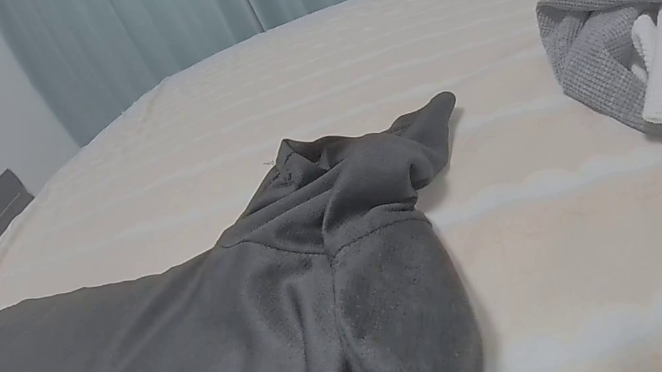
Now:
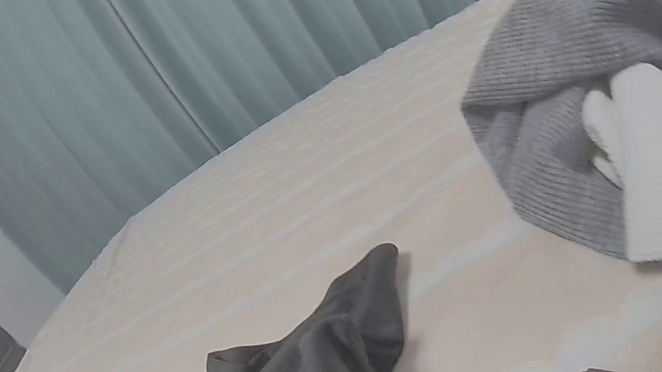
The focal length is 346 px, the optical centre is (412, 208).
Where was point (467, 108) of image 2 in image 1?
[541, 8]
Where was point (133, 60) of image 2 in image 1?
out of view
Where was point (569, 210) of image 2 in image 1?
[606, 86]
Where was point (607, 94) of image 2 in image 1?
[654, 19]
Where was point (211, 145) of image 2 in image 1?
[259, 25]
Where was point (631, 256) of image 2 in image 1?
[645, 116]
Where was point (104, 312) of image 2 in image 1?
[143, 144]
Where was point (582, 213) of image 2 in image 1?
[615, 89]
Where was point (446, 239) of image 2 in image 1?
[502, 98]
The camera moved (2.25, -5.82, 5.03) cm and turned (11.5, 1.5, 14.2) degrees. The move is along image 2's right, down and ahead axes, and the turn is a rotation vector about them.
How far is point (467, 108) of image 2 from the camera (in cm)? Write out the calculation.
In image 1: (541, 8)
Lens distortion: too large to triangulate
Estimated depth ≈ 20.5 cm
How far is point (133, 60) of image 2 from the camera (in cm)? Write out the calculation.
In image 1: out of view, so can't triangulate
Estimated depth ≈ 107.5 cm
